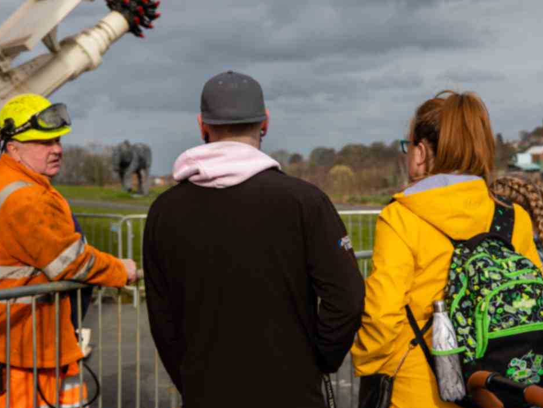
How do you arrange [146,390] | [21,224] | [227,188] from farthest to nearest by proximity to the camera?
[146,390] > [21,224] > [227,188]

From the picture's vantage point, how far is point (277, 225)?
2178 millimetres

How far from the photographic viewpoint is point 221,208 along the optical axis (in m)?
2.19

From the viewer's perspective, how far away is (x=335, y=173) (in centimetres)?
2849

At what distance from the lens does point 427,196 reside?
2.41m

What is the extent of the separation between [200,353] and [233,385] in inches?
5.8

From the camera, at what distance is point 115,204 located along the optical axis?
22443mm

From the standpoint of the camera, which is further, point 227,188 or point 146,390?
point 146,390

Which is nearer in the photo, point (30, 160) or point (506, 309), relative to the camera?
point (506, 309)

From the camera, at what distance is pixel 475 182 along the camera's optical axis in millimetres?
2465

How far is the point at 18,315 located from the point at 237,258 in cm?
157

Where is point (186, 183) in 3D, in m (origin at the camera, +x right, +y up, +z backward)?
(-0.27, 0.07, -2.30)

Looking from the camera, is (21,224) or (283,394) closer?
(283,394)

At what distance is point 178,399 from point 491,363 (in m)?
3.01

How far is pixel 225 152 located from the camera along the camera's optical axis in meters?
2.21

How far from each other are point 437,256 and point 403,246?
0.12m

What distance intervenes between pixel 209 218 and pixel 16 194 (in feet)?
4.50

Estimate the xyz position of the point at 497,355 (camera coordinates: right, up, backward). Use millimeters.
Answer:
(740, -496, -2303)

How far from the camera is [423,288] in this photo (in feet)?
8.01

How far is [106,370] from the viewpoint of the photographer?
21.0 ft

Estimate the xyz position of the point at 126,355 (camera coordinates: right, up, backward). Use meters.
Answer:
(-1.41, -1.47, -6.95)

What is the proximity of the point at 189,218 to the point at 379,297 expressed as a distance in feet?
2.27

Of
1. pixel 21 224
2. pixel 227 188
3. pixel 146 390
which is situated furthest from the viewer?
pixel 146 390
